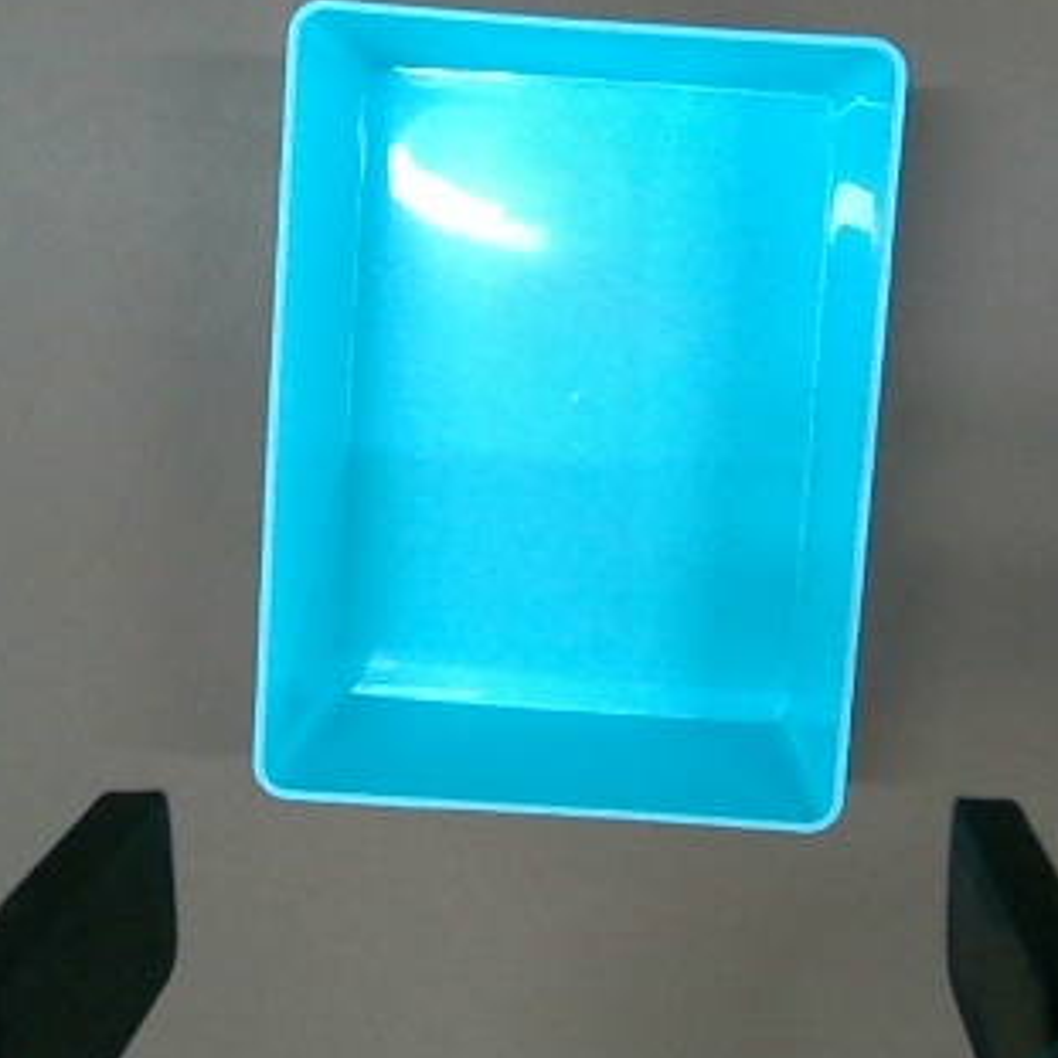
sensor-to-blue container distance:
24 in
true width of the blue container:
10 in
